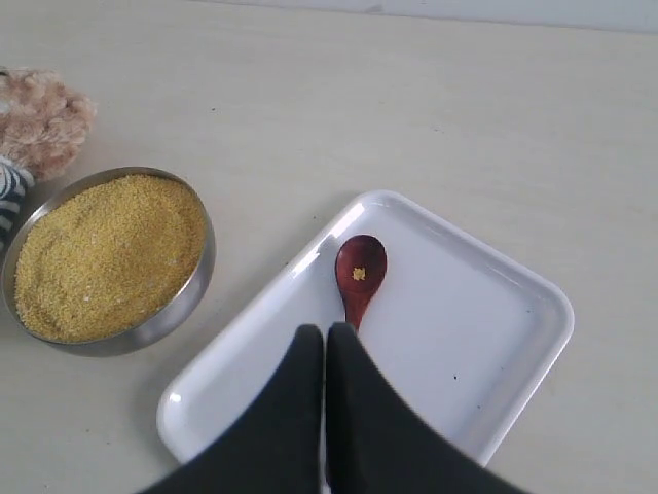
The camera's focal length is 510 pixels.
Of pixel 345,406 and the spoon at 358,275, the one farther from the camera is the spoon at 358,275.
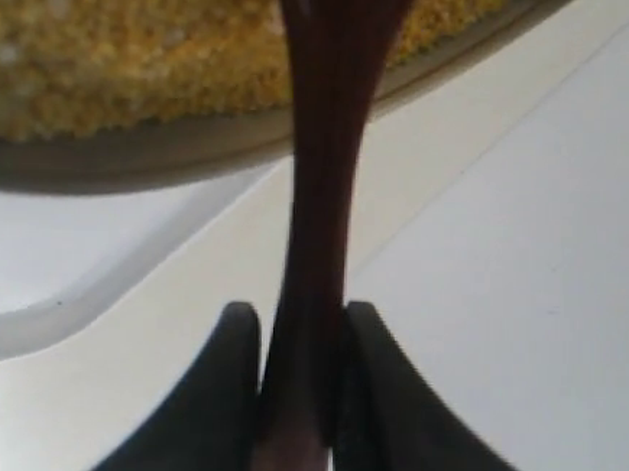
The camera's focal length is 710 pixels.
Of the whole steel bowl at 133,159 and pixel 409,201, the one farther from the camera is pixel 409,201.
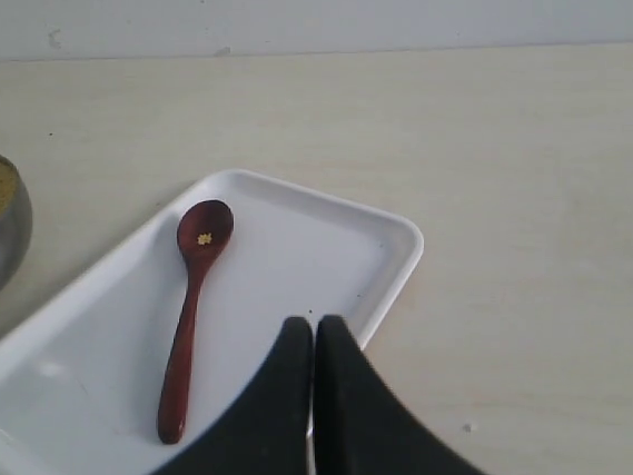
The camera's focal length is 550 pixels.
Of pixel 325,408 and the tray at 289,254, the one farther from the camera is the tray at 289,254.
